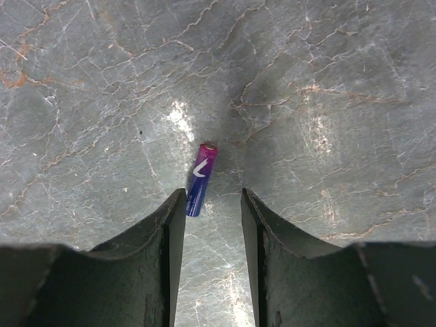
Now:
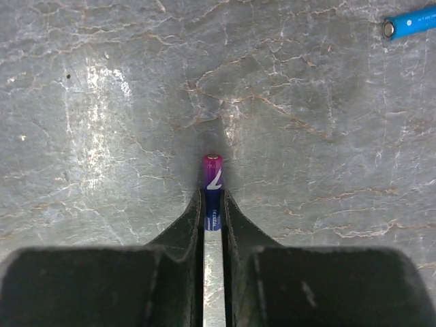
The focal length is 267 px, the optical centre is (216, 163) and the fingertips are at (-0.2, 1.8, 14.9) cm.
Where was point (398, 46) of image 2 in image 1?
out of view
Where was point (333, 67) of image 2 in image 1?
[380, 24]
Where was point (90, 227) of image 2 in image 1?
[193, 249]
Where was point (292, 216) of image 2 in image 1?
[390, 197]
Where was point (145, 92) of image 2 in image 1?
[200, 123]
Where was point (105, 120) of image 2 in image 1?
[177, 157]
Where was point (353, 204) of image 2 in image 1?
out of view
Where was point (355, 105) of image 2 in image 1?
[426, 52]
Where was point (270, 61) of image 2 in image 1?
[305, 49]
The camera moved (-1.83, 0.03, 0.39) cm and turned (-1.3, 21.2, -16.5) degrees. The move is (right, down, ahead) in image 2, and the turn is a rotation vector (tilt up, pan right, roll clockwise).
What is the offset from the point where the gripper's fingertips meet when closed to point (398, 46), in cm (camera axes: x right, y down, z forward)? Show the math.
Same point in image 1: out of view, so can't triangulate
Estimated depth ≈ 13.7 cm
Right of the camera ≈ 9.5 cm
Down from the camera ≈ -6.1 cm
From the fingertips = (right, down, depth) − fingertips = (9.5, -6.1, 13.7) − (-0.2, 1.8, 14.9) = (9.7, -7.9, -1.2) cm
Between the fingers? no
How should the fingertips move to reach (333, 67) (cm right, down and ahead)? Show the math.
Same point in image 1: (380, 24)
Lens distortion: small
With the camera's turn undone = (380, 24) rotated by (1.3, -21.2, 16.5) degrees = (294, 70)
Parallax in x = 294 − 333 = -39 px
Pixels from centre = 294 − 216 = 78 px
Depth = (focal length × move right − pixels from centre × move ahead) ÷ parallax = (267 × (-1.83) − 78 × 0.39) ÷ (-39) = (-488.61 − 30.42) ÷ (-39) = -519.03 ÷ (-39) = 13.3 cm
Right of the camera = (x − centre x) × depth ÷ focal length = (333 − 216) × 13.3 ÷ 267 = 5.8 cm
Down from the camera = (y − centre y) × depth ÷ focal length = (67 − 163) × 13.3 ÷ 267 = -4.8 cm
From the fingertips = (right, down, depth) − fingertips = (5.8, -4.8, 13.3) − (-0.2, 1.8, 14.9) = (6.0, -6.6, -1.6) cm
Between the fingers? no
